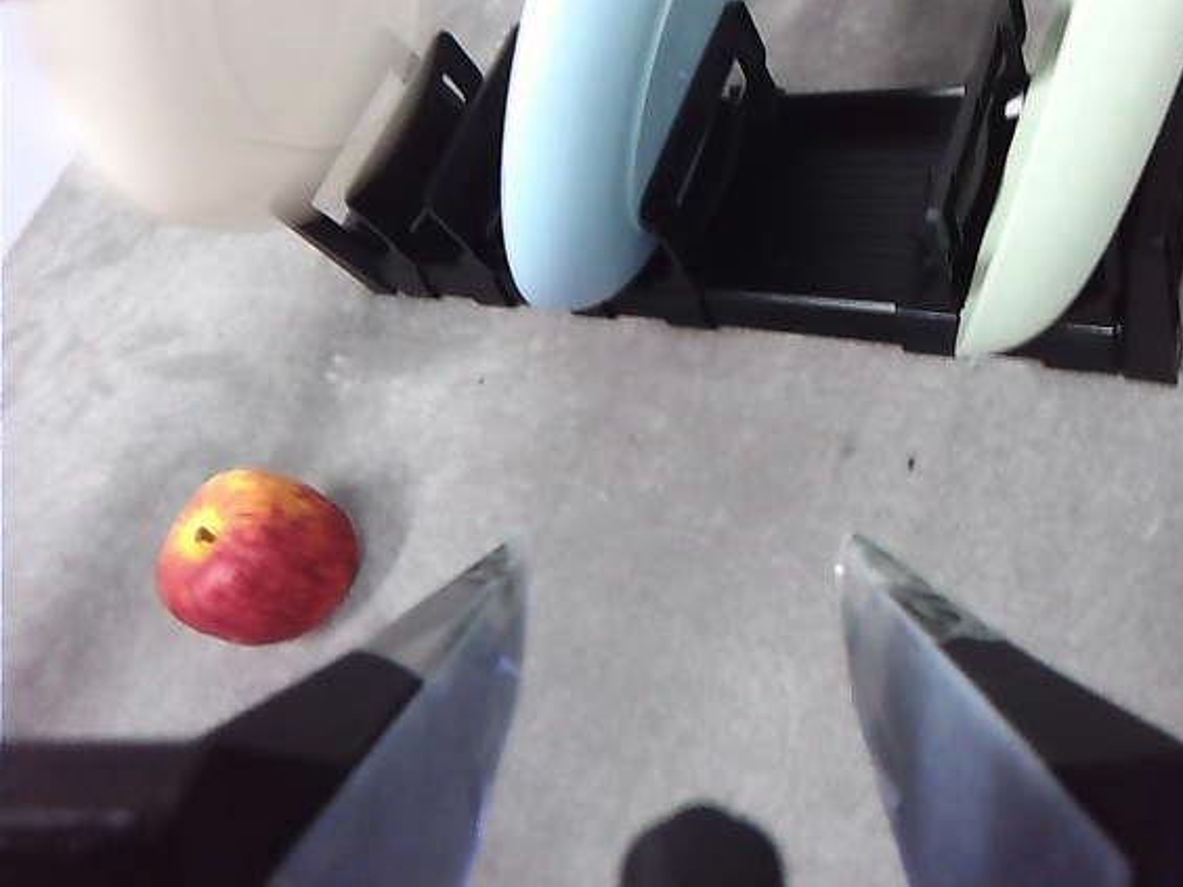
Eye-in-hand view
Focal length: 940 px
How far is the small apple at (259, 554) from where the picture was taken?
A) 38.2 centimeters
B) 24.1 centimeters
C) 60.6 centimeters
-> A
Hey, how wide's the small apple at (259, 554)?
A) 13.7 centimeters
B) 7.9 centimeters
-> B
